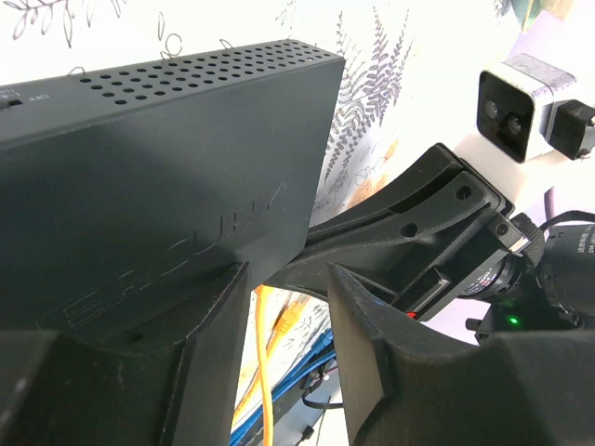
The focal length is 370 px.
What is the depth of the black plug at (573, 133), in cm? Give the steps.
Actual span ≈ 2.5 cm
Edges: (568, 157), (581, 103)
Span in the image = √((581 − 568)² + (157 − 103)²) = 56 px
Depth = focal length × actual span / span in the image = 370 × 2.5 / 56 = 16.5 cm
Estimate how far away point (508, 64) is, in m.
0.18
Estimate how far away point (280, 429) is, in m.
0.55
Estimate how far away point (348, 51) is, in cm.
17.9
